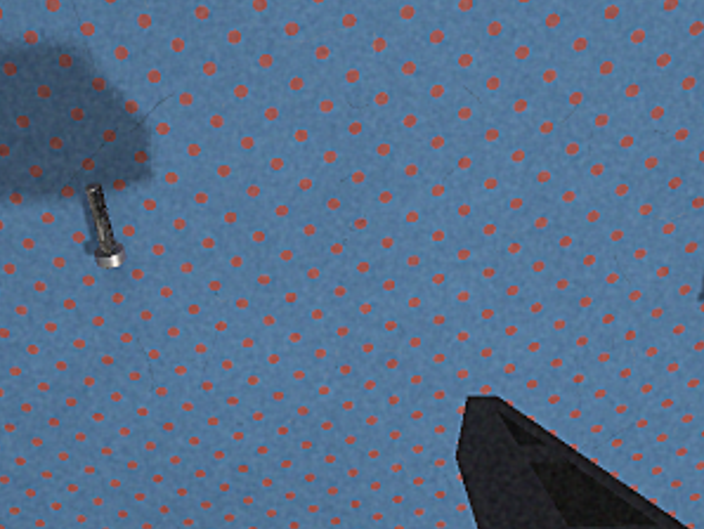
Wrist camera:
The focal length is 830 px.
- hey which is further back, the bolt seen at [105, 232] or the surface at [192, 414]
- My answer is the surface at [192, 414].
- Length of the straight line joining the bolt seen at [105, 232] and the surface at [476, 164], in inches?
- 3.6in
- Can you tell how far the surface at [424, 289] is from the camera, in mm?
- It's 224mm away.
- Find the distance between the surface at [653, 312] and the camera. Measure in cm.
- Looks like 24.0cm.
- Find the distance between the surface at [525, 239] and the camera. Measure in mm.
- Approximately 222mm.
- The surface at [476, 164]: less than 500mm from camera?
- yes
